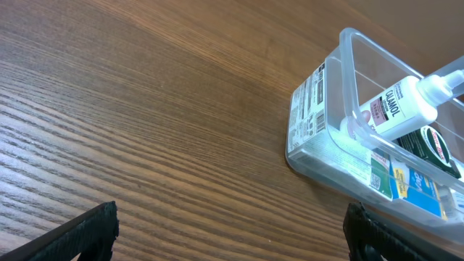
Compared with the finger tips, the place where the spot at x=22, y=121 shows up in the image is higher.
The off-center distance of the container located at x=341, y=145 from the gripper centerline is 10 centimeters right.
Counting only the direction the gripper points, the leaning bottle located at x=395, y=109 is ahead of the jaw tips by 15 centimeters.
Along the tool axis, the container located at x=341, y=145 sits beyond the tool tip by 12 centimeters.
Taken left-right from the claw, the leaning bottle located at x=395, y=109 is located 17 centimeters right.
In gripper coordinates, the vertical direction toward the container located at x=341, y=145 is down.
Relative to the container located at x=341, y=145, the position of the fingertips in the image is lower.
